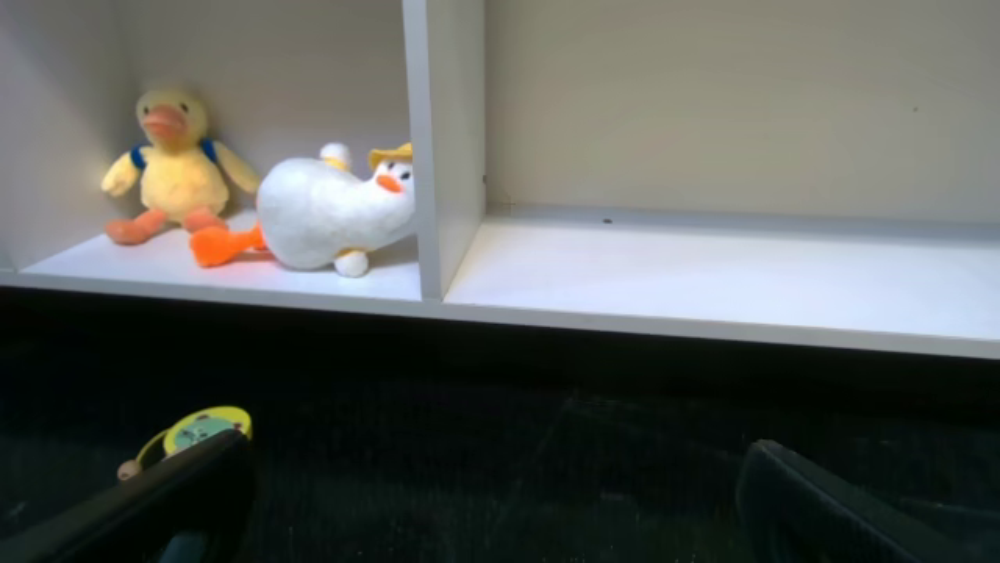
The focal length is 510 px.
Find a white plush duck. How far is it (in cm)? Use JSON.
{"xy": [327, 211], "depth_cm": 33.4}
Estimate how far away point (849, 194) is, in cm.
45.1
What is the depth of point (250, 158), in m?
0.475
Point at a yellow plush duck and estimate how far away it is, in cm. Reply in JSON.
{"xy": [166, 169], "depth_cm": 41.5}
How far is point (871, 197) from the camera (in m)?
0.450
